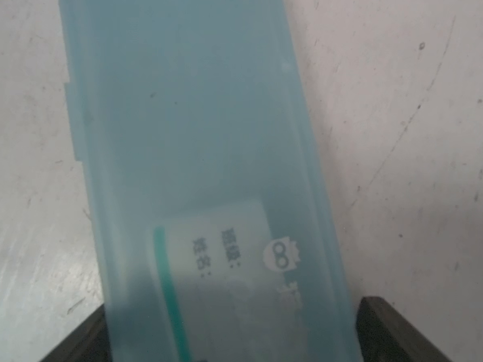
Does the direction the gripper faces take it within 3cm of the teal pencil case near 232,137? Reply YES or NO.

NO

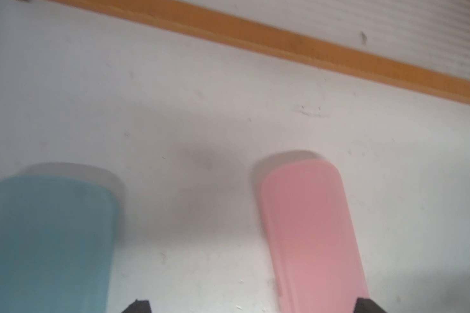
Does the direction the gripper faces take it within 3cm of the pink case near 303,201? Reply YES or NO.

NO

